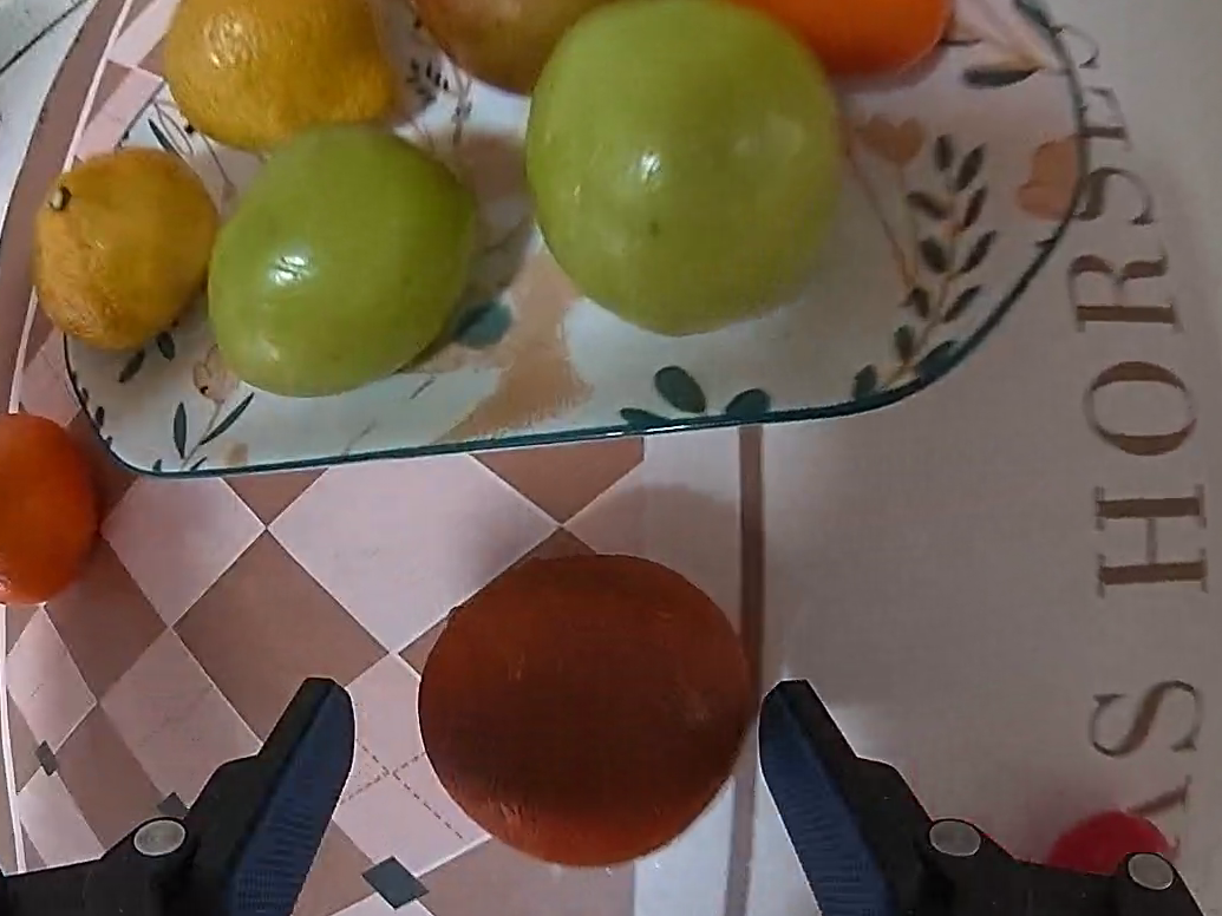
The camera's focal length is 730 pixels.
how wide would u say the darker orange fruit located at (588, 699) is My estimate is 2.0 inches.
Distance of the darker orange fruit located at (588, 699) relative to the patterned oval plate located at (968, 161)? Looks like 4.9 inches.
